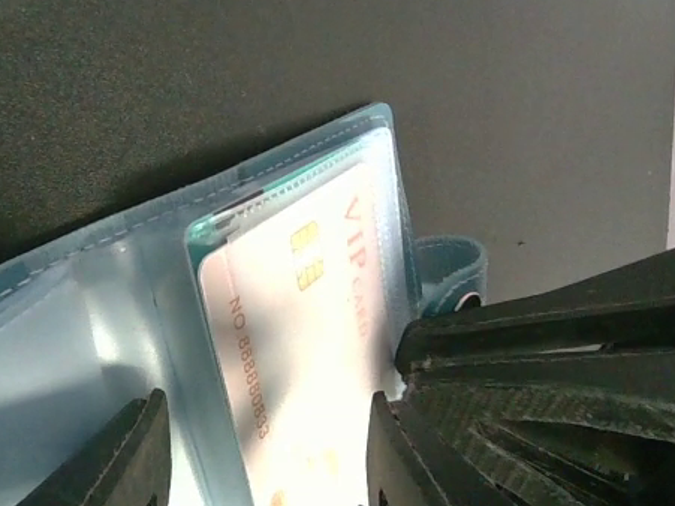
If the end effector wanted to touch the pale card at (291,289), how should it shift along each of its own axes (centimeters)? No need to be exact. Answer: right: 0 / up: 2 / forward: 2
